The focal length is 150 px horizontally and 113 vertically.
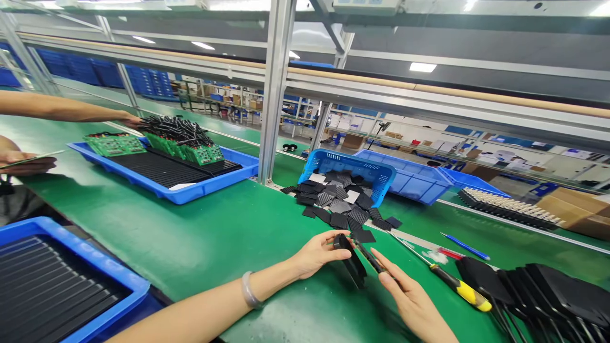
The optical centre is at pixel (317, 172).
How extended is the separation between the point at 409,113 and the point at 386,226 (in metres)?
0.626

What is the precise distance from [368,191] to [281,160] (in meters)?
0.639

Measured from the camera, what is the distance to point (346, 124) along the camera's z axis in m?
3.843

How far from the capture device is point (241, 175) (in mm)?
595

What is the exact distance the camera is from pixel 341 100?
758mm

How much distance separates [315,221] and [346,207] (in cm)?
14.4

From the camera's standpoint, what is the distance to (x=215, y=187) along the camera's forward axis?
503 mm

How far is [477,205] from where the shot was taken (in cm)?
82.2

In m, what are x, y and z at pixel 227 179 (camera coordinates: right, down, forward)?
(-0.320, 0.035, 0.541)

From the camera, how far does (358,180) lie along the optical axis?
698 mm

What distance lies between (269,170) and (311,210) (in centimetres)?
25.6

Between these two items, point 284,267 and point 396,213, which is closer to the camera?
point 284,267

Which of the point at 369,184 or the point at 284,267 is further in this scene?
the point at 369,184

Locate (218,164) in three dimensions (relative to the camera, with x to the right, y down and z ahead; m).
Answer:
(-0.437, -0.046, 0.673)

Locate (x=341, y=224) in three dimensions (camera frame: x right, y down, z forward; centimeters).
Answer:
(7.5, 21.6, 47.8)

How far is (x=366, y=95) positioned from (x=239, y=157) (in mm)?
624

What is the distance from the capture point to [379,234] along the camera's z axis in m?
0.477

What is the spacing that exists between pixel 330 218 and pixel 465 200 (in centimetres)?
92.3

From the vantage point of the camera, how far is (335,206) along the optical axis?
0.553 metres

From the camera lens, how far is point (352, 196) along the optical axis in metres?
0.603
